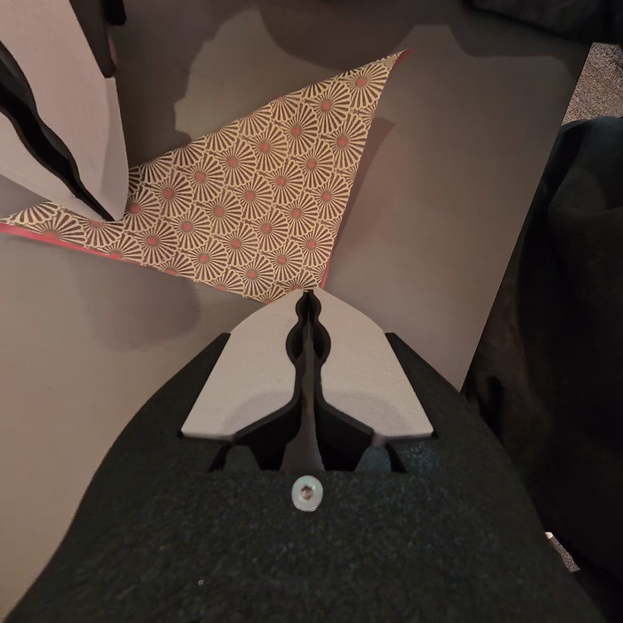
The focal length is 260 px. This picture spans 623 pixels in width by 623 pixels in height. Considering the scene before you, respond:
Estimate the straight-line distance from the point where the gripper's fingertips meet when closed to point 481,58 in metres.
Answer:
0.205

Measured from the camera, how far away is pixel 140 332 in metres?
0.130

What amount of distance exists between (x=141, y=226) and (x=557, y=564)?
0.175 meters

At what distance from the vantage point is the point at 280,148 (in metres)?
0.135

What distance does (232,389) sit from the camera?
0.074 meters

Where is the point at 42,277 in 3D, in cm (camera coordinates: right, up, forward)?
(-12.5, 1.6, 12.2)

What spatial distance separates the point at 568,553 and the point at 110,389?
1.132ft

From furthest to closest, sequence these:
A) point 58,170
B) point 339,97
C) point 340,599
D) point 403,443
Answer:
point 339,97 → point 58,170 → point 403,443 → point 340,599

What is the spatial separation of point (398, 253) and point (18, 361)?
0.659ft

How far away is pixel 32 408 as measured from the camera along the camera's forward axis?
11.9 centimetres

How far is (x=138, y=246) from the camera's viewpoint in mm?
131

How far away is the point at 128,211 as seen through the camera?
5.10 inches

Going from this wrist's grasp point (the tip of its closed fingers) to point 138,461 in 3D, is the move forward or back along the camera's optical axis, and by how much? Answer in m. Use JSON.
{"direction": "back", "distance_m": 0.086}

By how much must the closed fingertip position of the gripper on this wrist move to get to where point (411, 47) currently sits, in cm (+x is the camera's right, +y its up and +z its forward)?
(6.6, 16.0, 2.5)

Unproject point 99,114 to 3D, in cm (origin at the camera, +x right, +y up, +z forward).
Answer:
(-7.6, 7.0, 9.3)

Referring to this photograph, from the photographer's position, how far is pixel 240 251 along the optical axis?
14.0 cm

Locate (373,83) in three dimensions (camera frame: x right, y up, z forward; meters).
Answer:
(0.029, 0.108, 0.124)

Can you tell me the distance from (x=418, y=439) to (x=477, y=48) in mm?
257

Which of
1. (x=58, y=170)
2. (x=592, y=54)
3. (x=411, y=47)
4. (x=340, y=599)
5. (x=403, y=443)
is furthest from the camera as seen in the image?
(x=592, y=54)

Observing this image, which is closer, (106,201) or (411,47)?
(106,201)

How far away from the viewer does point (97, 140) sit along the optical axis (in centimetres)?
9.8

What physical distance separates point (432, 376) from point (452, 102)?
194mm

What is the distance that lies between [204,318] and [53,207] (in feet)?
0.275

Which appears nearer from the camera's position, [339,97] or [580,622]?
[580,622]

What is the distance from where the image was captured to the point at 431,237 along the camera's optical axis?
0.167 meters

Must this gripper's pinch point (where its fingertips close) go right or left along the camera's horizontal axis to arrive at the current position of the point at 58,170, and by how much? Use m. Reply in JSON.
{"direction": "left", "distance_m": 0.097}

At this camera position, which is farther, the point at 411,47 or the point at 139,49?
the point at 411,47
